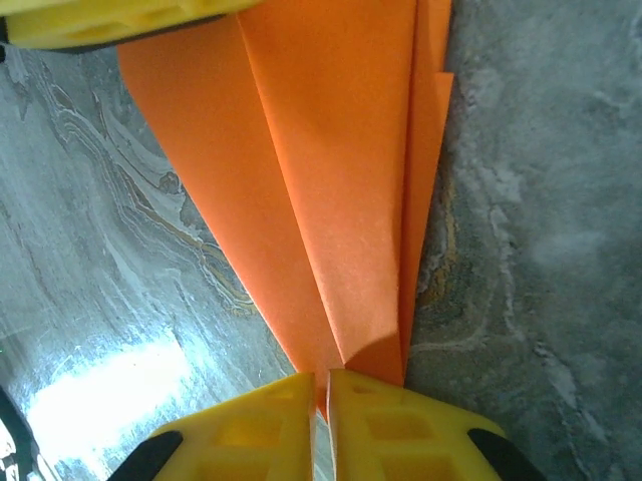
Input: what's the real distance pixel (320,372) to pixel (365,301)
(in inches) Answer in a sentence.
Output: It's about 0.9 in.
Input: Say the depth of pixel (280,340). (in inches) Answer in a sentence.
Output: The camera is 3.8 in from pixel (280,340).
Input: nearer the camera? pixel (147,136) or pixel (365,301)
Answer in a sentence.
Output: The nearer one is pixel (365,301).
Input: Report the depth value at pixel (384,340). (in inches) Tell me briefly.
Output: Looks like 3.1 in.
